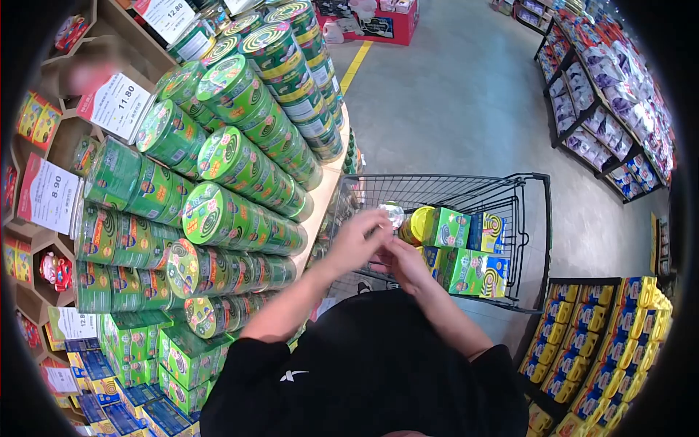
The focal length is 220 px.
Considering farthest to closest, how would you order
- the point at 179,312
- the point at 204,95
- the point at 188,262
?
the point at 179,312
the point at 188,262
the point at 204,95

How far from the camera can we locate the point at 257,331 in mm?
357

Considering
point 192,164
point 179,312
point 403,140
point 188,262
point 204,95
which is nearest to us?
point 204,95

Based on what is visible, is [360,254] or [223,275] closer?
[360,254]

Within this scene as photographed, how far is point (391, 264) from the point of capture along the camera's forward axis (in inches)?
18.90

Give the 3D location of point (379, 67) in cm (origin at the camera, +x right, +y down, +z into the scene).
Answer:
(31.9, -133.3, 161.5)

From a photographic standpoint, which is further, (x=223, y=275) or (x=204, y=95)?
(x=223, y=275)

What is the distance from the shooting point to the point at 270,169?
0.56 meters

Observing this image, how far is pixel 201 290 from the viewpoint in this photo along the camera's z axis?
0.38 meters

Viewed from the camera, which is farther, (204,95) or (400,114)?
(400,114)

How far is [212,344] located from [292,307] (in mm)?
343

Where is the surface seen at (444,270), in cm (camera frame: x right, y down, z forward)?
(30.1, 15.5, 60.9)

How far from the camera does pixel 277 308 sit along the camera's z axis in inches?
14.46

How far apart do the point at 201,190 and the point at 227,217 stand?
10.2 cm

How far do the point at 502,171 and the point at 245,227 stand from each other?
1851 mm

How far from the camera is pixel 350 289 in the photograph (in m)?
1.46

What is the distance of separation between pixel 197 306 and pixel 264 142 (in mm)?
476

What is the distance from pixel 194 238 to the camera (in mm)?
394

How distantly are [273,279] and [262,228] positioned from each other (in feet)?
0.72

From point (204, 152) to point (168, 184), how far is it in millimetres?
114

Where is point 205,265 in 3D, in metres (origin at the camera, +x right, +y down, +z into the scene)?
(-0.289, 0.097, 0.396)

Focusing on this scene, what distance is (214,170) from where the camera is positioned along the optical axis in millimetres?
424

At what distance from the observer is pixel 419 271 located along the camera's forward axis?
39.8cm
